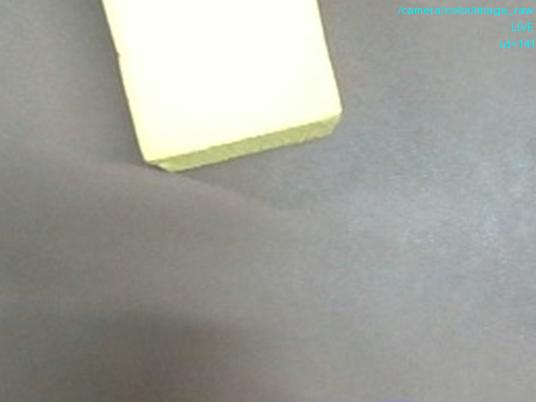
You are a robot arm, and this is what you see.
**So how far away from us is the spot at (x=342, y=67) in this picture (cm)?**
around 29.4 cm

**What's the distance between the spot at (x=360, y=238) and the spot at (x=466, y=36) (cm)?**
around 8.1 cm

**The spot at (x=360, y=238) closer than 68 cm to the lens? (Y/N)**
Y

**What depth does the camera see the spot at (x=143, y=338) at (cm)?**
around 29.3 cm

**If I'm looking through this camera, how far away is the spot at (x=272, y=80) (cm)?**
around 23.6 cm

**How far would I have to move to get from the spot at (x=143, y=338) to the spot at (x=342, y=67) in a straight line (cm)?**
around 12.1 cm

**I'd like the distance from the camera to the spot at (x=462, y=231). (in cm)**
around 29.3 cm

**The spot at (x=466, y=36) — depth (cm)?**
around 29.4 cm

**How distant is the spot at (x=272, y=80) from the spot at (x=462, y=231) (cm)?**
around 10.1 cm

